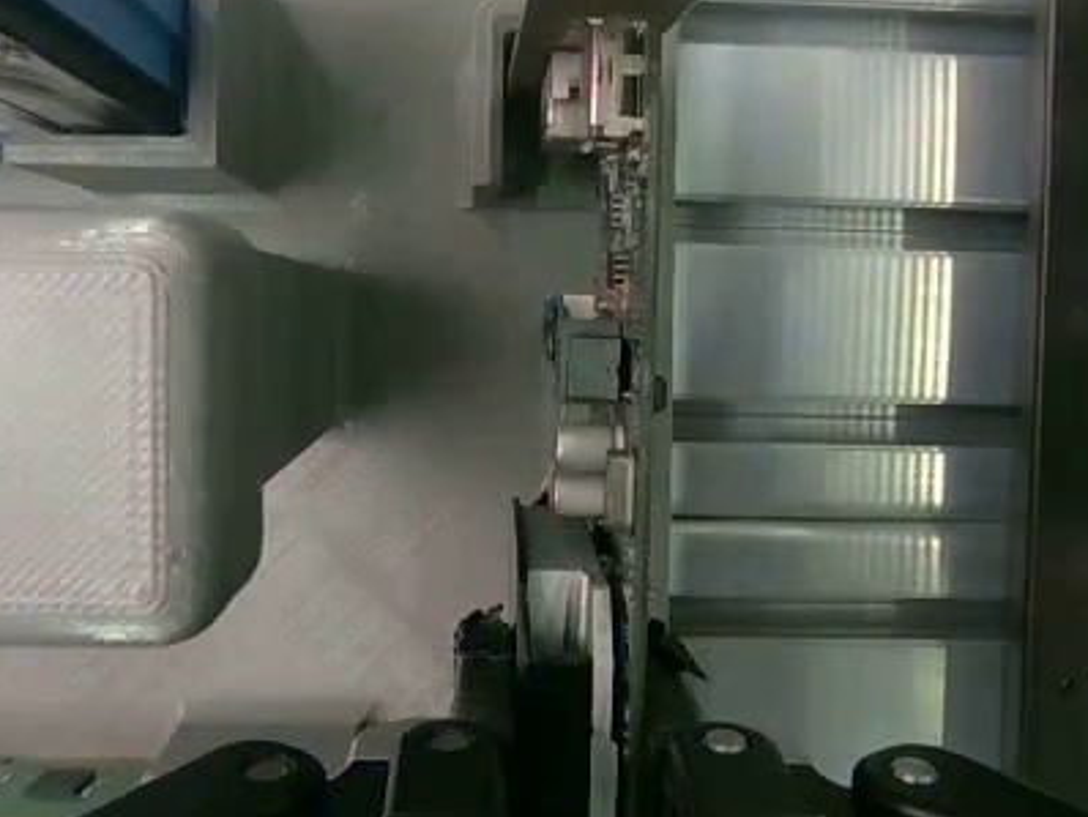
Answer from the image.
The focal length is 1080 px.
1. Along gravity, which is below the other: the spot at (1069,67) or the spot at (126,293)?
the spot at (1069,67)
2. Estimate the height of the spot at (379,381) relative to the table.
approximately 0.0 inches
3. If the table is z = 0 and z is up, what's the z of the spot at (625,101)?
approximately 3.2 inches
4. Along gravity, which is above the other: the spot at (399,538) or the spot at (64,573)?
the spot at (64,573)
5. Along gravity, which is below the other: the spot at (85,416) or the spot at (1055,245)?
the spot at (1055,245)
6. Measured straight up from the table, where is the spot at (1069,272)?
approximately 0.8 inches
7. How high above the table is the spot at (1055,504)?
approximately 0.8 inches
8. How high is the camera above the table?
approximately 8.3 inches
